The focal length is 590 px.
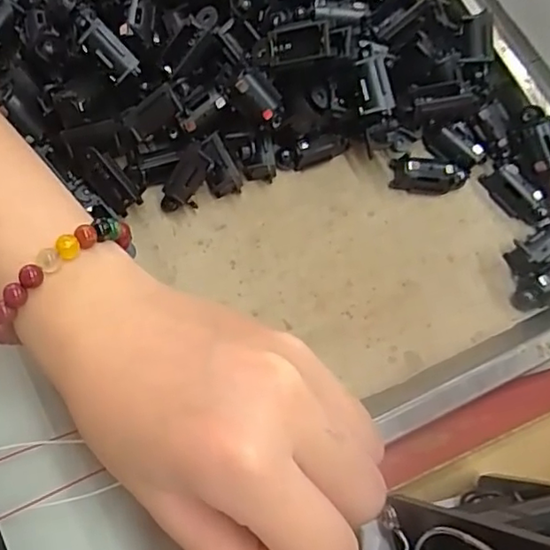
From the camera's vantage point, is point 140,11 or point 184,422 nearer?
point 184,422

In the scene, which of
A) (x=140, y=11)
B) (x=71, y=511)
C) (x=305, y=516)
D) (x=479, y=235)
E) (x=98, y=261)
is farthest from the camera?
(x=479, y=235)

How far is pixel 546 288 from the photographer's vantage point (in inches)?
12.13

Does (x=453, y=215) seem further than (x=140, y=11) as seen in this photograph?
Yes

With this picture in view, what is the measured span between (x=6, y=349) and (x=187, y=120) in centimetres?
14.2

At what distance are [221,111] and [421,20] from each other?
0.11 metres

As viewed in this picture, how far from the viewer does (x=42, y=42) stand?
0.864ft

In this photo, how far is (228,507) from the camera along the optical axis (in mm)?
150

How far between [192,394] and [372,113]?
182mm

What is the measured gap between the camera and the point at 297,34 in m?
0.28

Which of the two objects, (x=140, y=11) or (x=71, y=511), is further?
(x=140, y=11)

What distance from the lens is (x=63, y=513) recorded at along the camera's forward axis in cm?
24.8

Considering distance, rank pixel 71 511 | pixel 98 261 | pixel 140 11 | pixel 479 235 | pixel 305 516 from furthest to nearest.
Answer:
pixel 479 235, pixel 140 11, pixel 71 511, pixel 98 261, pixel 305 516

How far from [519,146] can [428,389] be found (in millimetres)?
131

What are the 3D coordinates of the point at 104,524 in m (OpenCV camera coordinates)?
(-0.078, 0.115, 0.253)

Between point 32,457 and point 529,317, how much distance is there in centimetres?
24.8

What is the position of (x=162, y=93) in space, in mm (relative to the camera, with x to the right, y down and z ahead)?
(-52, -81, 264)

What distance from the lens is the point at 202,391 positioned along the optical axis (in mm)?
157

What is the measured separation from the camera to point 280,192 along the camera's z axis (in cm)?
30.8

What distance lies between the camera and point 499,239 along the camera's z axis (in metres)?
0.33

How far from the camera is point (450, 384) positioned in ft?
0.93

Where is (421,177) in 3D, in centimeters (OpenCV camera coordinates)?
(6.8, -4.7, 31.4)

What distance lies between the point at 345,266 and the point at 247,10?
5.05 inches
